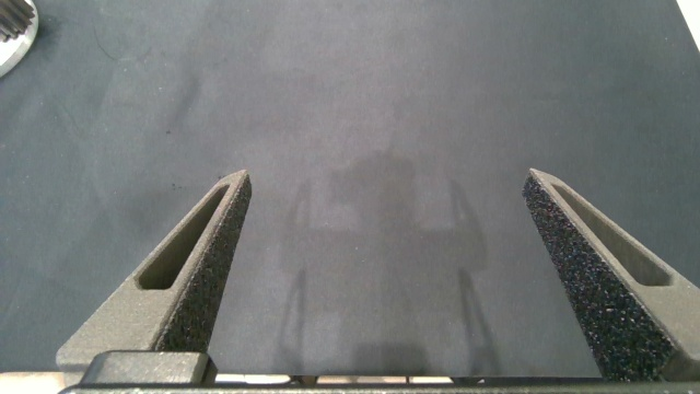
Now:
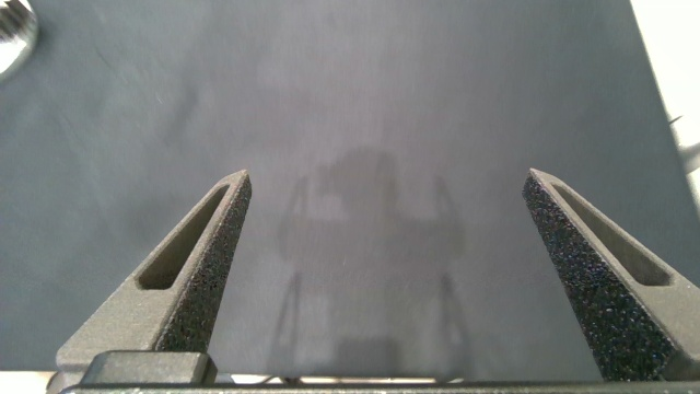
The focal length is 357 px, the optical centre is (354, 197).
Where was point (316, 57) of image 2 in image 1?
[323, 40]
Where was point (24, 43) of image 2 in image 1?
[24, 37]
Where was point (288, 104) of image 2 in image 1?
[293, 90]
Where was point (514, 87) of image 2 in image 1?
[536, 65]
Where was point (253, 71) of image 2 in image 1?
[257, 57]
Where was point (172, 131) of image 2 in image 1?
[173, 121]
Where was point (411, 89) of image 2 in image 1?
[424, 70]
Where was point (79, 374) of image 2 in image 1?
on the gripper
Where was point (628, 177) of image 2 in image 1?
[667, 159]
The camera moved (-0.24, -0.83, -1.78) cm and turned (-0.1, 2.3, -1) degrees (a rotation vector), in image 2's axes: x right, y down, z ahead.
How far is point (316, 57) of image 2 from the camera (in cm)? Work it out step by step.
In image 1: (323, 40)
Lens distortion: small
Without the rotation = (323, 40) rotated by (0.1, -2.3, 1) degrees = (311, 38)
Disparity in y = 38 − 57 = -19 px
Pixels from centre = 38 − 197 = -159 px
Depth = (focal length × move down − pixels from centre × move ahead) ÷ disparity = (357 × (-0.83) − (-159) × (-1.78)) ÷ (-19) = (-296.31 − 283.02) ÷ (-19) = -579.33 ÷ (-19) = 30.5 cm
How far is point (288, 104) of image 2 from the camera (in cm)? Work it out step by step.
In image 1: (293, 90)
Lens distortion: small
Without the rotation = (293, 90) rotated by (0.1, -2.3, 1) degrees = (280, 87)
Disparity in y = 87 − 104 = -17 px
Pixels from centre = 87 − 197 = -110 px
Depth = (focal length × move down − pixels from centre × move ahead) ÷ disparity = (357 × (-0.83) − (-110) × (-1.78)) ÷ (-17) = (-296.31 − 195.8) ÷ (-17) = -492.11 ÷ (-17) = 28.9 cm
